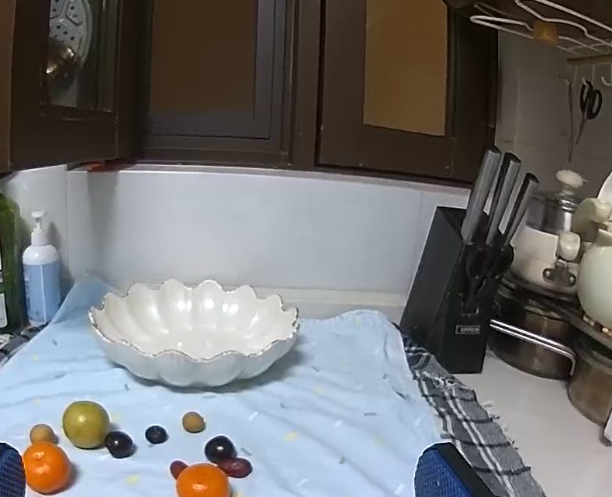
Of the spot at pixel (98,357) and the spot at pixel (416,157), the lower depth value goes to the spot at pixel (98,357).
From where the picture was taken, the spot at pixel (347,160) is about 32.8 inches away.
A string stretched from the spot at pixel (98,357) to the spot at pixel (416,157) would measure 25.1 inches.
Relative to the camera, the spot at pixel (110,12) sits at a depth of 24.4 inches.
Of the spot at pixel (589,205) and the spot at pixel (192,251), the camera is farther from the spot at pixel (192,251).
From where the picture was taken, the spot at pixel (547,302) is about 26.6 inches away.
